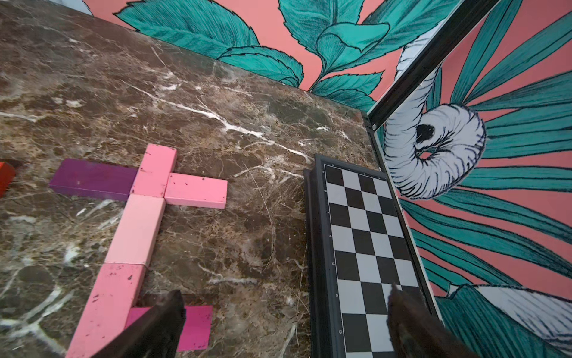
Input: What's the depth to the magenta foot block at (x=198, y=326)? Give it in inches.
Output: 6.3
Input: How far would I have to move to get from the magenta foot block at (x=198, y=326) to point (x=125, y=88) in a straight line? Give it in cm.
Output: 28.2
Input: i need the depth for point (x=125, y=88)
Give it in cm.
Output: 26.6
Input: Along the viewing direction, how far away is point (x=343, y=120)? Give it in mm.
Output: 424
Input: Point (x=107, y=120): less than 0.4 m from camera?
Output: yes
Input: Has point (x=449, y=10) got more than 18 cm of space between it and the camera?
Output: yes
